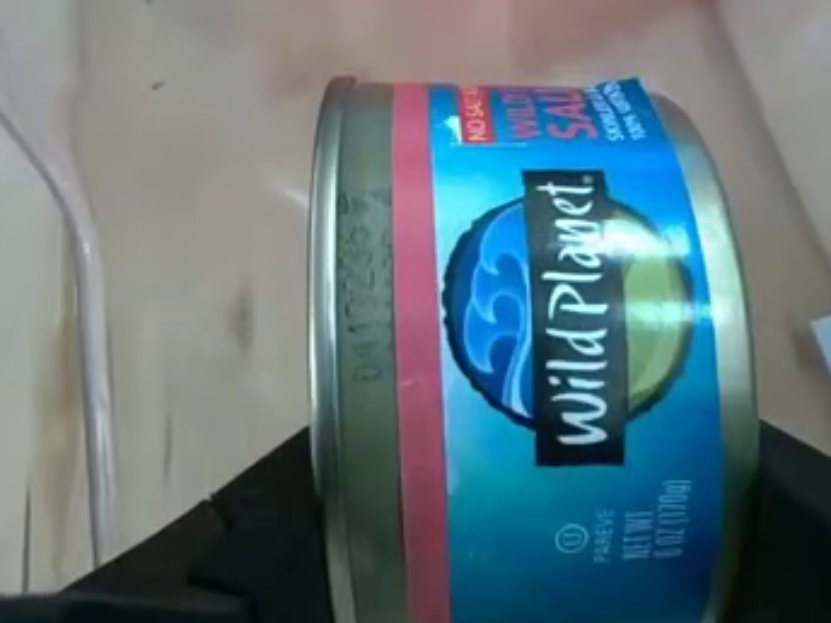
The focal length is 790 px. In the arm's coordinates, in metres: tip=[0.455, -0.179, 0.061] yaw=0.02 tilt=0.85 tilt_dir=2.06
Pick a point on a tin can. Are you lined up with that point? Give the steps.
Tin can: at (530, 387)
Spot straight below the gripper: (539, 437)
Error right in the image ≈ 0.012 m
Error up in the image ≈ -0.002 m
Image right, in the arm's axes = (cos(yaw), sin(yaw)) = (cos(0.02), sin(0.02)) = (1.000, 0.020)
Image up, in the arm's axes = (-sin(yaw), cos(yaw)) = (-0.020, 1.000)
Move = error right × image right + error up × image up = 0.012 × (1.000, 0.020) + (-0.002) × (-0.020, 1.000) = (0.012, -0.002) m
New position = tip + move = (0.455, -0.179) + (0.012, -0.002) = (0.467, -0.181) m
Length of the move = √(0.012² + (-0.002)²) = 0.012 m
Lined up (within 0.02 m)? 0.012 < 0.02, so yes
